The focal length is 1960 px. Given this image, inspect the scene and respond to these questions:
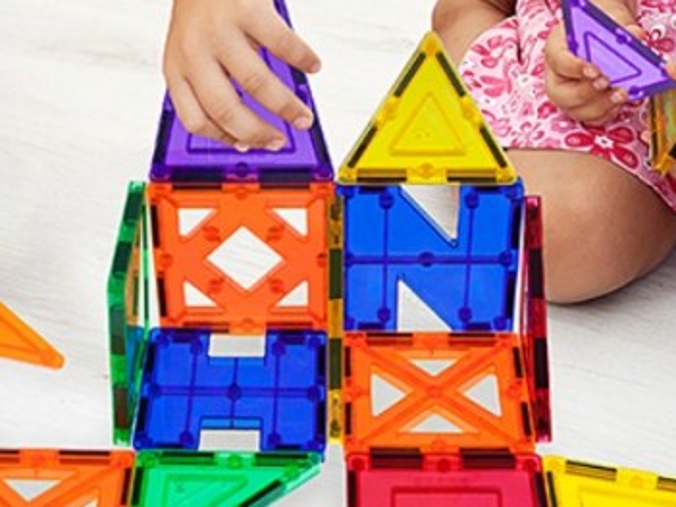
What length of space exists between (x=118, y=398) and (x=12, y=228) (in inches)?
9.9

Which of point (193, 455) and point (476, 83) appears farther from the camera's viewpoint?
point (476, 83)

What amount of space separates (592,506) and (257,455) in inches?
7.5

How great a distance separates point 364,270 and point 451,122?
110 millimetres

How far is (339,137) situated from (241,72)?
350 millimetres

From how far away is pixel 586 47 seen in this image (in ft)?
3.81

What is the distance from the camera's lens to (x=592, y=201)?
1206 mm

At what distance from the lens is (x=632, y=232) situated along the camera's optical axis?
122cm

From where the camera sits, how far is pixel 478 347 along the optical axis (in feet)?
3.78

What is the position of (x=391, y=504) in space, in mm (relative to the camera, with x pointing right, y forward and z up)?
(30, 1072, -137)

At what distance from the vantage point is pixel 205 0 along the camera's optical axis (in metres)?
1.01

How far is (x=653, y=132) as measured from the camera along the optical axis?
1.21 meters

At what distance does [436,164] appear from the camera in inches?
42.6

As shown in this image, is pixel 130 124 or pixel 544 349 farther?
pixel 130 124

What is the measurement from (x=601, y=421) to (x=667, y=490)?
0.09m

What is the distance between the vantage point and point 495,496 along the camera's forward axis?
107cm

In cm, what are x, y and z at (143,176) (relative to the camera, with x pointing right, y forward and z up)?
(-13, 133, 5)

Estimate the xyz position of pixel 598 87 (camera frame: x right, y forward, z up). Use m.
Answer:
(0.16, 1.18, 0.10)

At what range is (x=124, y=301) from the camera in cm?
102

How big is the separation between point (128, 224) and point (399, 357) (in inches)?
7.4

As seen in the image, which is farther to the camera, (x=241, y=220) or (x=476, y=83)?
(x=476, y=83)
